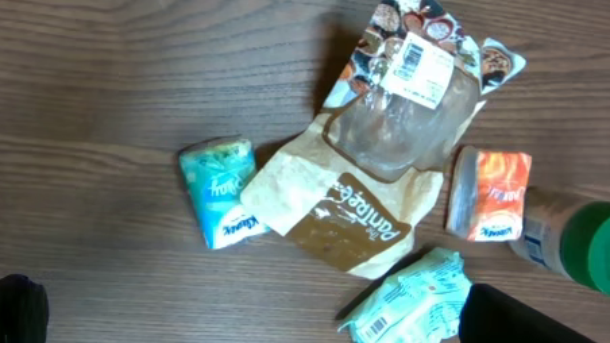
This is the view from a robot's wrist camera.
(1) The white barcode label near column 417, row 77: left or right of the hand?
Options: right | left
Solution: right
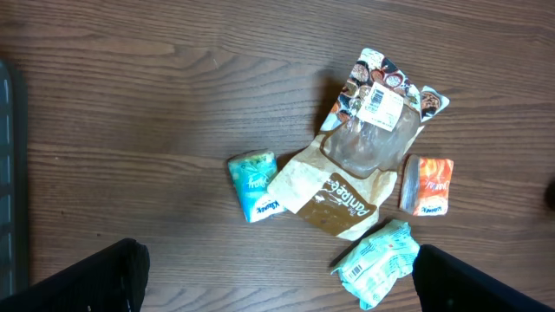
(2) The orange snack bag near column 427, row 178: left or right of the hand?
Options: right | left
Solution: right
